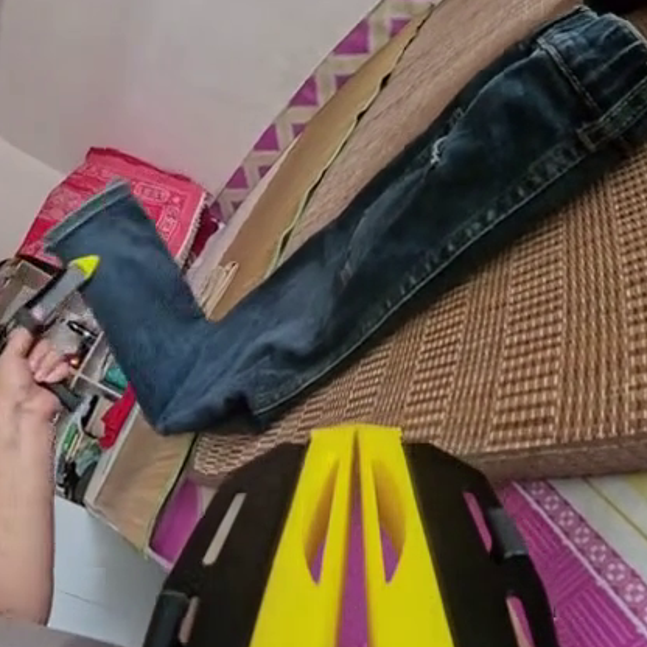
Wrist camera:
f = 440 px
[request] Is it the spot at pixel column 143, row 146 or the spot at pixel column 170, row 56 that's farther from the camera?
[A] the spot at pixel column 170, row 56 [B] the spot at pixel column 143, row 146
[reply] [B]
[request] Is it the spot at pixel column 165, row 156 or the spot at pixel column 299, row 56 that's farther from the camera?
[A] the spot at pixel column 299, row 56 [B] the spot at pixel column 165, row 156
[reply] [B]
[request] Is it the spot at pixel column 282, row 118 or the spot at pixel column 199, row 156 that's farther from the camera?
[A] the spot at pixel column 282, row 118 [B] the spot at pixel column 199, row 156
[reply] [B]
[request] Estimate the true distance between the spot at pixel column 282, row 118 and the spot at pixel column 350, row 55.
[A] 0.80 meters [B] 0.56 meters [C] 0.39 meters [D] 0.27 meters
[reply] [B]
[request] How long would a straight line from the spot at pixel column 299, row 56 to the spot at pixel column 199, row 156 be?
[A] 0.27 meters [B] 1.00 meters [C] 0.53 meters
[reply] [B]
